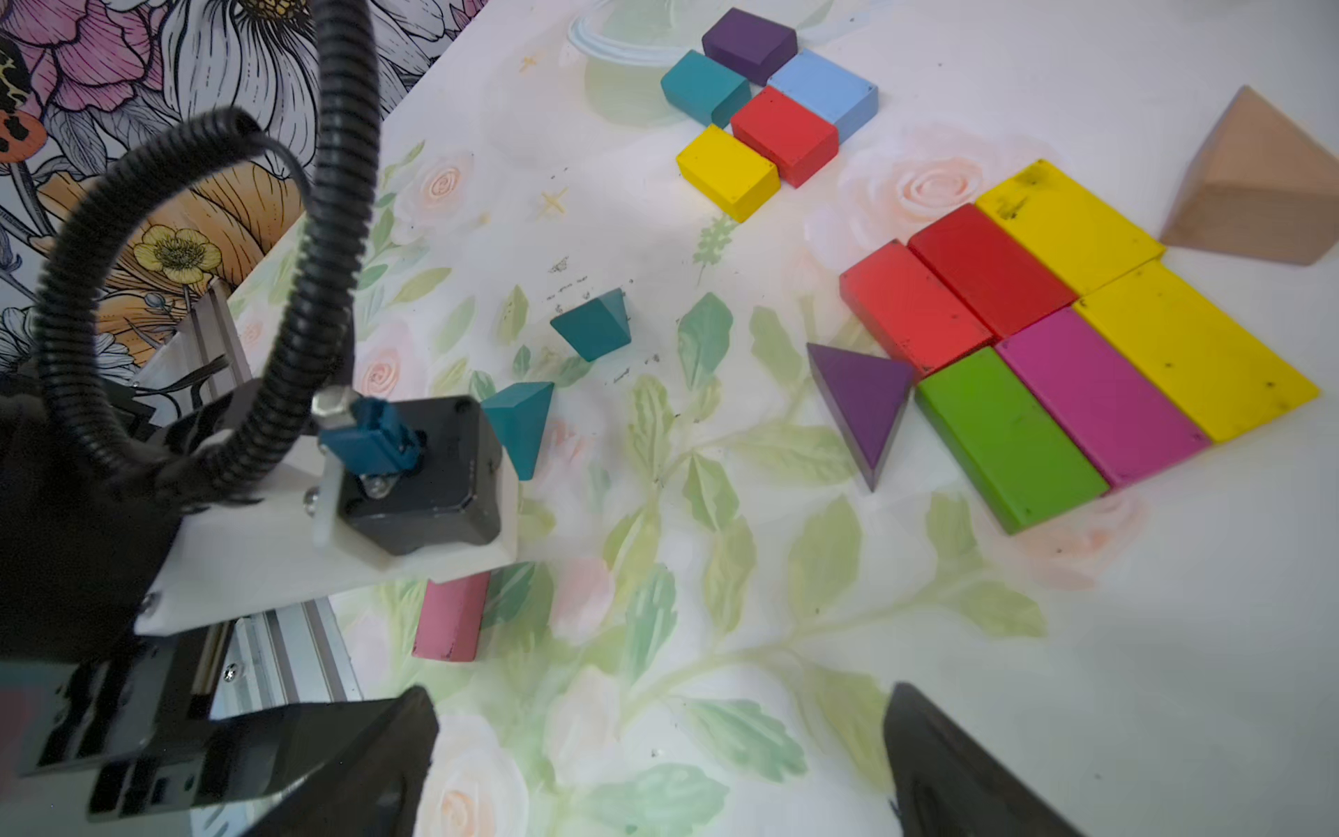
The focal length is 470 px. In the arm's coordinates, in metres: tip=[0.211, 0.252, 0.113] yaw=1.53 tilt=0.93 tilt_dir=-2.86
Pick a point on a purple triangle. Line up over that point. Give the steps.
Purple triangle: at (862, 398)
Spot straight below the gripper: (763, 681)
Gap right in the image ≈ 0.050 m
Gap up in the image ≈ 0.092 m
Image right, in the arm's axes = (cos(yaw), sin(yaw)) = (cos(1.53), sin(1.53)) = (0.041, 0.999)
Image up, in the arm's axes = (-sin(yaw), cos(yaw)) = (-0.999, 0.041)
Move = gap right × image right + gap up × image up = 0.050 × (0.041, 0.999) + 0.092 × (-0.999, 0.041) = (-0.090, 0.054) m
Goal = tip + move = (0.211, 0.252) + (-0.090, 0.054) = (0.121, 0.306) m
Length of the move = √((-0.090)² + 0.054²) = 0.105 m
Lined up already (within 0.02 m)? 0.105 ≥ 0.02, so no
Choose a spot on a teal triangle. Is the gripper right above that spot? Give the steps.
Teal triangle: at (525, 427)
Spot straight below the gripper: (763, 681)
Gap right in the image ≈ -0.116 m
Gap up in the image ≈ 0.111 m
Image right, in the arm's axes = (cos(yaw), sin(yaw)) = (cos(1.53), sin(1.53)) = (0.041, 0.999)
Image up, in the arm's axes = (-sin(yaw), cos(yaw)) = (-0.999, 0.041)
Move = gap right × image right + gap up × image up = -0.116 × (0.041, 0.999) + 0.111 × (-0.999, 0.041) = (-0.116, -0.111) m
Goal = tip + move = (0.211, 0.252) + (-0.116, -0.111) = (0.095, 0.141) m
Length of the move = √((-0.116)² + (-0.111)²) = 0.161 m
Lined up (within 0.02 m)? 0.161 ≥ 0.02, so no
